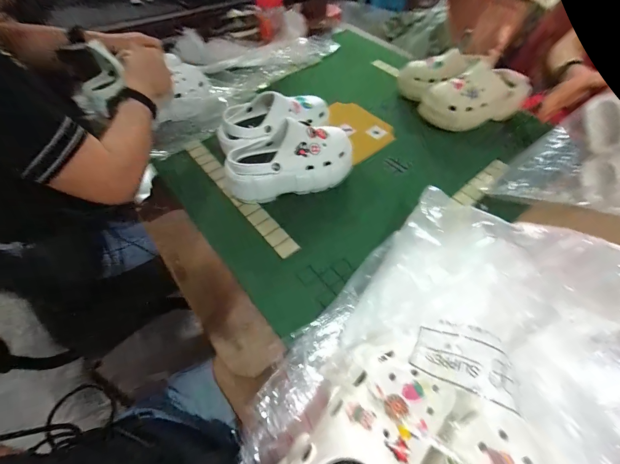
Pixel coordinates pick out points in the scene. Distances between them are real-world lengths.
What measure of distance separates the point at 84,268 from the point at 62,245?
8.7 cm

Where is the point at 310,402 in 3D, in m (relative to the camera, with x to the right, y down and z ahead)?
(0.001, 0.223, 0.363)

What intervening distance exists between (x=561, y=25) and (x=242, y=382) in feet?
4.437

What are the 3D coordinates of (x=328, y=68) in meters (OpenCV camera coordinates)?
(0.063, -0.570, 0.968)

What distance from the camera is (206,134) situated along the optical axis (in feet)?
2.183

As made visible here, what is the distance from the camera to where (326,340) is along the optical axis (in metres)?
0.397

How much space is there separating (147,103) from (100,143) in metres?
0.126

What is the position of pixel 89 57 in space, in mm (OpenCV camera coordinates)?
(-518, -410, 653)

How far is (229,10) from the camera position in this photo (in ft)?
2.866

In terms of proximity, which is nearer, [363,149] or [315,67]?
[363,149]

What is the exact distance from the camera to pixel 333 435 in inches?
11.32

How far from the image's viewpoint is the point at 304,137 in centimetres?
52.9

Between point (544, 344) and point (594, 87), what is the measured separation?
572 millimetres

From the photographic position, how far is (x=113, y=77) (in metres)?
0.654

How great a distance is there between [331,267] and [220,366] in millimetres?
234

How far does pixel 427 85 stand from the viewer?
703 millimetres

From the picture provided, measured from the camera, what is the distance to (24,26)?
2.020 ft

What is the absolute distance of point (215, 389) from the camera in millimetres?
469

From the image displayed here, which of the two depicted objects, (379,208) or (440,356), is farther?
(379,208)

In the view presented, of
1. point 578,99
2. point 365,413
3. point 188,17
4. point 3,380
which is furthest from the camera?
point 188,17

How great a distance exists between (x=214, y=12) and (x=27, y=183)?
736mm

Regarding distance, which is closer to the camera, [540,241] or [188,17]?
[540,241]

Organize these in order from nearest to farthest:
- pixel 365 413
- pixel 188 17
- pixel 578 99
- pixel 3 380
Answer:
pixel 365 413 < pixel 3 380 < pixel 578 99 < pixel 188 17
